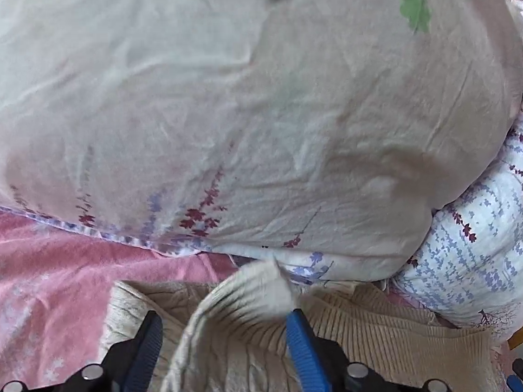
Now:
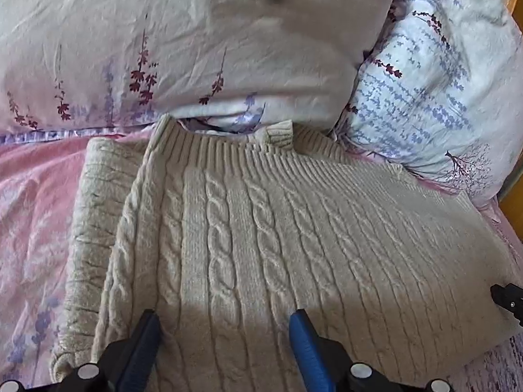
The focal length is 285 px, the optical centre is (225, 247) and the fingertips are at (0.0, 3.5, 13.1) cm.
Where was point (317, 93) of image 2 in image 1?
[389, 257]
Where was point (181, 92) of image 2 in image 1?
[243, 240]
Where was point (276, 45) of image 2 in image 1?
[376, 213]
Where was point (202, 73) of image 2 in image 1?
[278, 231]
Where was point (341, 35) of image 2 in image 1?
[439, 190]
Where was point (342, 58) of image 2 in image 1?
[427, 214]
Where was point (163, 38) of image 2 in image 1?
[245, 181]
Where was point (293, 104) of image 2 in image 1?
[361, 265]
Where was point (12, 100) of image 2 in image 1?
[18, 195]
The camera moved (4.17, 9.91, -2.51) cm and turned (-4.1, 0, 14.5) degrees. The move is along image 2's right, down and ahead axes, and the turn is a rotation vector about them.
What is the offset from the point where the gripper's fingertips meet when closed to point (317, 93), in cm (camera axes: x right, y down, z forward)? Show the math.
Match in image 1: (389, 257)
Lens distortion: too large to triangulate
Estimated depth ≈ 21.9 cm
Right of the camera ≈ 8.2 cm
Down from the camera ≈ -13.7 cm
From the fingertips = (right, down, depth) - fingertips = (8.2, -13.7, 21.9) - (0.0, 3.5, 13.1) = (8.2, -17.2, 8.8) cm
Between the fingers? no
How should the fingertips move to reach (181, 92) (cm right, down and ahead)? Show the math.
Match in image 1: (243, 240)
Lens distortion: too large to triangulate
Estimated depth ≈ 19.2 cm
Right of the camera ≈ -3.4 cm
Down from the camera ≈ -11.7 cm
From the fingertips = (right, down, depth) - fingertips = (-3.4, -11.7, 19.2) - (0.0, 3.5, 13.1) = (-3.4, -15.2, 6.1) cm
Between the fingers? no
